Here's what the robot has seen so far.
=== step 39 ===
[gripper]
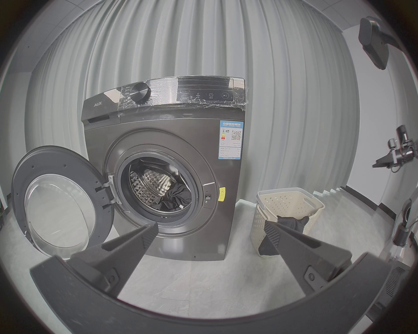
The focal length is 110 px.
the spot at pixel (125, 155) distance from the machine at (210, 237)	46 centimeters.
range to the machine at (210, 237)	44 centimeters.
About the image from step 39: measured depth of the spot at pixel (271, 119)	77 centimeters.
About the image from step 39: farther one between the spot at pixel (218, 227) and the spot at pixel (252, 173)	The spot at pixel (252, 173).
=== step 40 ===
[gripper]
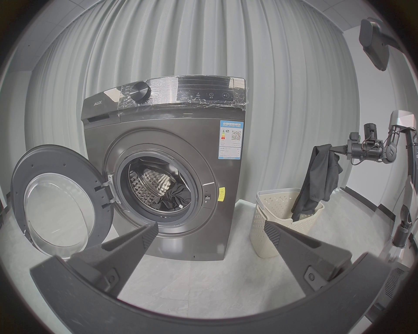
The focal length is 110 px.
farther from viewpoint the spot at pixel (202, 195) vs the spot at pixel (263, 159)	The spot at pixel (263, 159).
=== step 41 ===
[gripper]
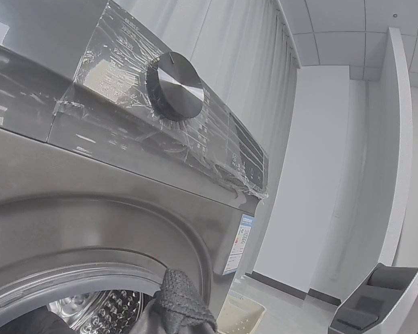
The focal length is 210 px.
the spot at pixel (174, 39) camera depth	85 centimeters.
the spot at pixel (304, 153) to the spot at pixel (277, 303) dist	164 centimeters.
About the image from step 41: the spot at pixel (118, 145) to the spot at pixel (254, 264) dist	252 centimeters.
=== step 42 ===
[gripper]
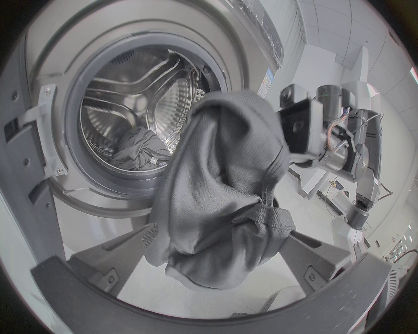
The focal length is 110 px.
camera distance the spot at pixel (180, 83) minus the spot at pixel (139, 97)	9 centimeters.
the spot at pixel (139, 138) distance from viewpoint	36 centimeters.
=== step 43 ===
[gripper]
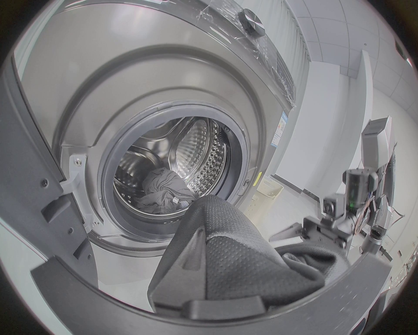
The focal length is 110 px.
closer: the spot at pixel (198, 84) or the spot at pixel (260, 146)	The spot at pixel (198, 84).
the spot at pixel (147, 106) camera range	12 centimeters.
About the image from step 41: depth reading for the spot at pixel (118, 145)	14 centimeters.
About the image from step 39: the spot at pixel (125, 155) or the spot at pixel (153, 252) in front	The spot at pixel (125, 155).
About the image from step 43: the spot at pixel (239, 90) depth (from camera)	18 centimeters.
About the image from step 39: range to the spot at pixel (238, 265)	49 centimeters.
